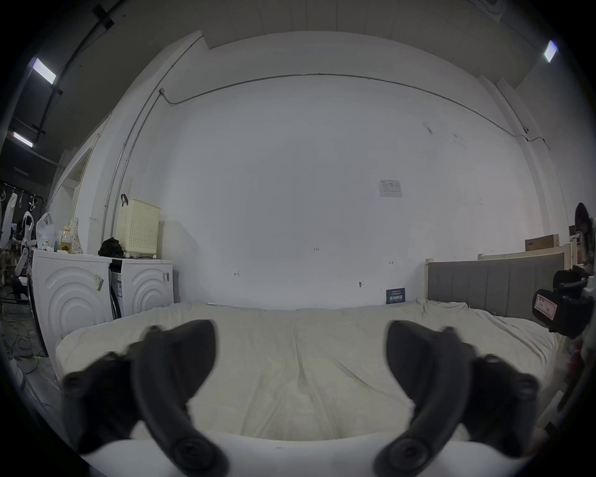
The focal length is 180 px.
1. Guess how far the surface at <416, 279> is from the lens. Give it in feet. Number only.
4.1
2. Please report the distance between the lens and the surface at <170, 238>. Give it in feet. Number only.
4.8
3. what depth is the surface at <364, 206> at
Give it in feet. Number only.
4.5
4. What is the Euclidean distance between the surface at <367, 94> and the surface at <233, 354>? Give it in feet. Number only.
8.5
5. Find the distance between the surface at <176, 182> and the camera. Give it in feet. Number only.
5.0
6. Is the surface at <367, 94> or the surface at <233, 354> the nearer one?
surface at <233, 354>
